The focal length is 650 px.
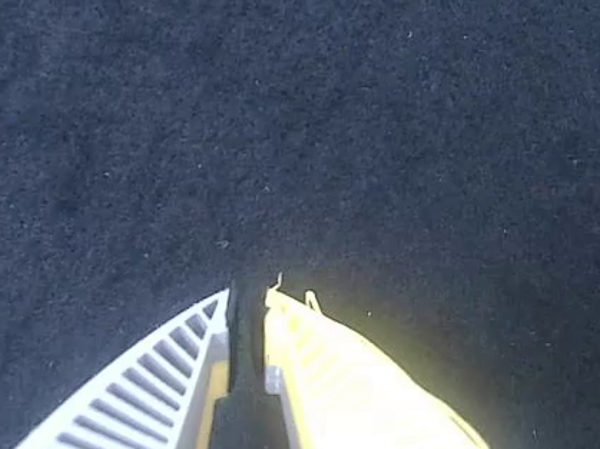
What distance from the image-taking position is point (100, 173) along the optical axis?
6.65 inches

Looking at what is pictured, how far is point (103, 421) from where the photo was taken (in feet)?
0.315

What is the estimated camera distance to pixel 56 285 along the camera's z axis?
0.159 meters

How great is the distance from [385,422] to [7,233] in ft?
0.359

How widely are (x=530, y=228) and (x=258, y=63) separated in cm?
9.0

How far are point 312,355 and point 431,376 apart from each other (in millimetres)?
61

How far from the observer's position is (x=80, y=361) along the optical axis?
0.508ft

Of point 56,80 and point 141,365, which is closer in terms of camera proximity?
point 141,365

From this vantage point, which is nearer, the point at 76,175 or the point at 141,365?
the point at 141,365

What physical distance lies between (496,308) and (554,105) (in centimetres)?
6.8

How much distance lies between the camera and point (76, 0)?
182mm

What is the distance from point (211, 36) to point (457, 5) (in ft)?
0.257

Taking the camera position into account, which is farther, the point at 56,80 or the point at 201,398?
the point at 56,80

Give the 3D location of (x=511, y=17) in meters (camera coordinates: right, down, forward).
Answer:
(0.067, -0.065, 0.205)

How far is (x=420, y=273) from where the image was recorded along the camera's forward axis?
0.571 ft

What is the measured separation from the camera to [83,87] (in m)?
0.175

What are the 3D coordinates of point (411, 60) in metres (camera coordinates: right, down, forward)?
(0.034, -0.049, 0.195)

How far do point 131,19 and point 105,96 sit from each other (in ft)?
0.082

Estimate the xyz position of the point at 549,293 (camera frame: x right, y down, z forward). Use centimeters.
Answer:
(6.8, 1.9, 17.8)

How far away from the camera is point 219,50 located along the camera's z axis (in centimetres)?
18.5

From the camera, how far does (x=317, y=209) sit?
0.175 meters
